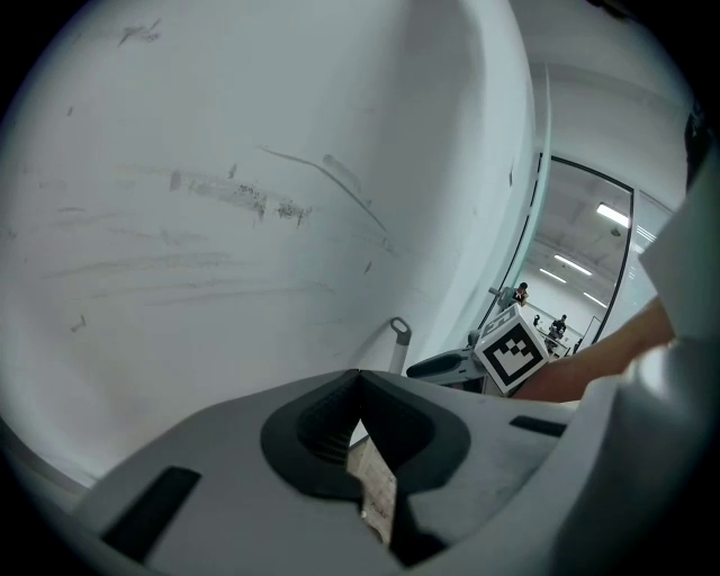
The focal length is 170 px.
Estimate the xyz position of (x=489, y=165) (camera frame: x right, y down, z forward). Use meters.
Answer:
(0.281, -0.267, 0.267)

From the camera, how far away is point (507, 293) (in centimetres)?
48.2

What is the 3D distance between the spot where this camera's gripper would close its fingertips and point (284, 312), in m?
0.080

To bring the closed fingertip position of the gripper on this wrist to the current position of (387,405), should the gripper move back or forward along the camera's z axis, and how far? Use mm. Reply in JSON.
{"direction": "back", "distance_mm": 37}

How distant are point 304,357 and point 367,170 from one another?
0.187 meters

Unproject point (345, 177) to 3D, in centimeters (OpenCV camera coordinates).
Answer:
(-1.0, -8.2, 11.1)

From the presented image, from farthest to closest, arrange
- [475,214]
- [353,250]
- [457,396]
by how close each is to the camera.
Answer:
[475,214], [353,250], [457,396]

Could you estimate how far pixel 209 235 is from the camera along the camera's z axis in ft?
0.247

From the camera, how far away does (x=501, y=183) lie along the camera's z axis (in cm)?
36.6

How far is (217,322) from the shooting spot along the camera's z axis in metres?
0.098

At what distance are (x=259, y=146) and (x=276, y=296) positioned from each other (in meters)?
0.099

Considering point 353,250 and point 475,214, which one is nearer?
point 353,250

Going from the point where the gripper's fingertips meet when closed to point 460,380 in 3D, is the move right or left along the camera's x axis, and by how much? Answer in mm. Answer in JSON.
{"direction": "right", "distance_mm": 117}

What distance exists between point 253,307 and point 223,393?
0.332 ft

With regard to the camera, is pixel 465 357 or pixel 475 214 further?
pixel 475 214

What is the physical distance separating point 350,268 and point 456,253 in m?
0.267

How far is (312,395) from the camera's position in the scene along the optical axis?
7.1 cm

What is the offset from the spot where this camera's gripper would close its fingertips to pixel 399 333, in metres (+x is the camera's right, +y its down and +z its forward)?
(0.053, 0.016, 0.142)

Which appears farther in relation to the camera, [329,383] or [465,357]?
[465,357]

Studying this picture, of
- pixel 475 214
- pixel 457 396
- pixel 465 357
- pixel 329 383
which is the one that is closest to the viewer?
pixel 457 396

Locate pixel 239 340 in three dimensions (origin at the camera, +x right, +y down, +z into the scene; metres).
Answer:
(-0.095, 0.041, 0.114)

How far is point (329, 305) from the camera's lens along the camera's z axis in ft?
0.525

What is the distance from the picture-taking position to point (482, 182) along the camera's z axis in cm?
26.9

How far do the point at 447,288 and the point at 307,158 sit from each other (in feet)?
1.244

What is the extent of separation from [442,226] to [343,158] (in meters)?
0.189

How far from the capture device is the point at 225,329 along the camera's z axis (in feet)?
0.340

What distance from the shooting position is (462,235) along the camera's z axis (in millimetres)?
305
